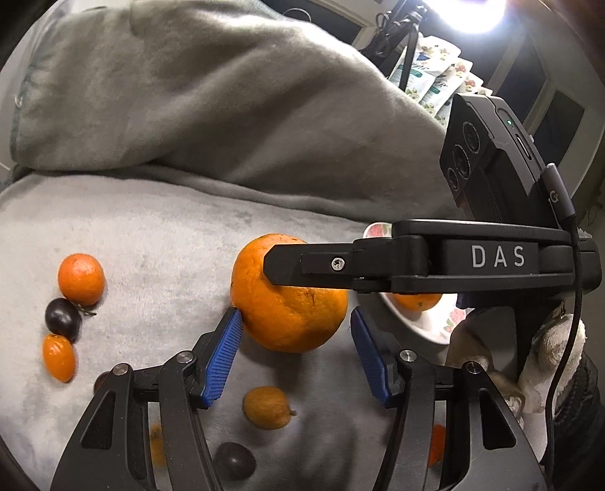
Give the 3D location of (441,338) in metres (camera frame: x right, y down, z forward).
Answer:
(0.149, 0.091, 0.197)

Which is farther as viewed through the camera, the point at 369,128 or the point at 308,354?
the point at 369,128

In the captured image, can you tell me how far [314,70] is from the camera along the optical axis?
173 mm

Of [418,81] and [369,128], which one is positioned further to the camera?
[418,81]

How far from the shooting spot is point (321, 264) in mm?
85

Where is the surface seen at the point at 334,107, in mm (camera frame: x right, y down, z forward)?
(38, -152, 209)

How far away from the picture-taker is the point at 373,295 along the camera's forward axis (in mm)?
237

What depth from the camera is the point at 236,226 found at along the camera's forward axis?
0.22 meters

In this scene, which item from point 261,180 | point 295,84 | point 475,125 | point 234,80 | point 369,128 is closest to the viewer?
point 475,125

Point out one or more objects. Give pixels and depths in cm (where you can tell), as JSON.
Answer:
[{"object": "kumquat", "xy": [58, 357]}, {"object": "grey backrest", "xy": [190, 94], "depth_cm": 15.5}, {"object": "orange", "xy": [290, 312], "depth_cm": 11.2}, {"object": "tan fruit", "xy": [266, 407], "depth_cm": 10.6}, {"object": "mandarin", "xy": [81, 278]}, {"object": "dark plum", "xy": [62, 318]}]

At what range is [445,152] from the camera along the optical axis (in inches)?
5.30

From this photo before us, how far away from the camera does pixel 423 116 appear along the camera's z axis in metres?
0.23

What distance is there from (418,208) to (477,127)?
0.31m

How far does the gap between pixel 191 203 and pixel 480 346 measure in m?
0.26

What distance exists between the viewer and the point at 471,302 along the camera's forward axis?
9.4 centimetres

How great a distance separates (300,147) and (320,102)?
0.06 m

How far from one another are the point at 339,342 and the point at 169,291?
139 millimetres

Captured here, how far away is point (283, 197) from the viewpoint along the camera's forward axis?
28.3 centimetres
